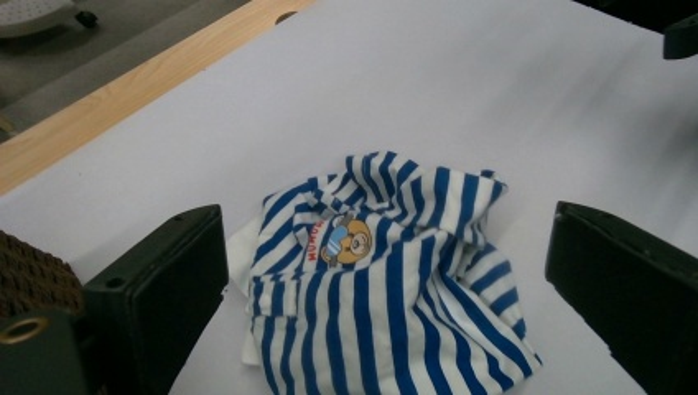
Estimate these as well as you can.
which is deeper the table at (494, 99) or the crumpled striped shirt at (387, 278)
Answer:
The table.
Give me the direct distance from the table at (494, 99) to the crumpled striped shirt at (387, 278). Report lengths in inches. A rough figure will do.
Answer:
~10 in.
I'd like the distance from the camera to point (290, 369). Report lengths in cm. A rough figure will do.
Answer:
~24 cm.
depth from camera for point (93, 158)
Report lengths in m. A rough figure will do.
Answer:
~0.35 m.
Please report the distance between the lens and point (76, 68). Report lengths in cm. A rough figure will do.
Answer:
~134 cm.
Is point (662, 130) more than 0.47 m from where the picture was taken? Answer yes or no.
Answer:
No.
